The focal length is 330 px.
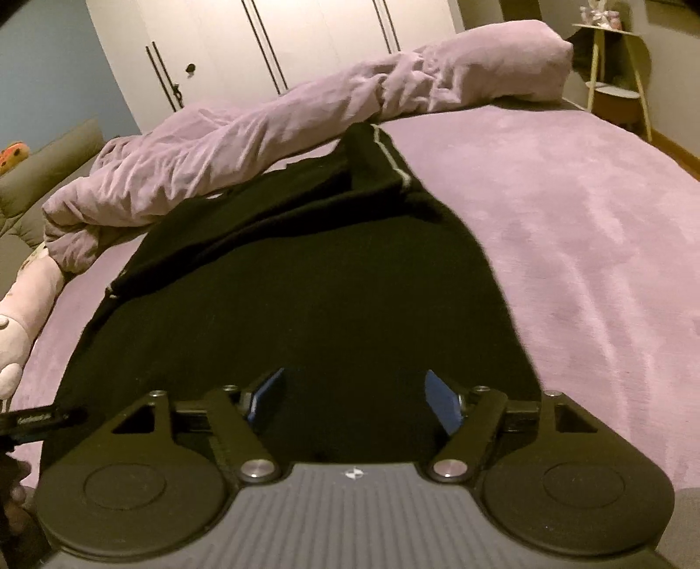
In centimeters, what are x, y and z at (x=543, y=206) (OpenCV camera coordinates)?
(19.8, -9.5, 29.1)

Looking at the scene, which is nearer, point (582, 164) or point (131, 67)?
point (582, 164)

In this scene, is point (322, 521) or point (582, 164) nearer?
point (322, 521)

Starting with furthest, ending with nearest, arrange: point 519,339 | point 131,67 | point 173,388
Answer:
point 131,67 > point 173,388 > point 519,339

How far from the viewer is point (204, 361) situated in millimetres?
259

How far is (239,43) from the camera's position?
1.642 m

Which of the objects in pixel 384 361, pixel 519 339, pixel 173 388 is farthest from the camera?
pixel 173 388

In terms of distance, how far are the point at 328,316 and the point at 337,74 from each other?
2.150 ft

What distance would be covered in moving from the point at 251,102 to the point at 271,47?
17.63 inches

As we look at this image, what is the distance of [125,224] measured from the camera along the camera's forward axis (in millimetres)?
718

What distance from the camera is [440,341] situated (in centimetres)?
20.9

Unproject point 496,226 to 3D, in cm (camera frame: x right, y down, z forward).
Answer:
(13.8, -6.9, 29.1)

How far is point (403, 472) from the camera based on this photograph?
2.20 inches

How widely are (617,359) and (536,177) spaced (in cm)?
26.1

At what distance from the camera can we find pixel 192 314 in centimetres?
32.1

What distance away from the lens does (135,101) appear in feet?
5.947

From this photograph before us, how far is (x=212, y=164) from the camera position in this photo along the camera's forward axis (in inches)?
25.73

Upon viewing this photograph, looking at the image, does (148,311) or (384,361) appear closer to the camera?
(384,361)

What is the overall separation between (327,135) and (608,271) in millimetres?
625

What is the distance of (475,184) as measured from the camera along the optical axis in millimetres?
356

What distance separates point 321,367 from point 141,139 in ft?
4.204

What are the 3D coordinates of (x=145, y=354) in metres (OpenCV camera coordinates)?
(-0.227, 0.062, 0.296)

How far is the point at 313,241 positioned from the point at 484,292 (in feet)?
0.651
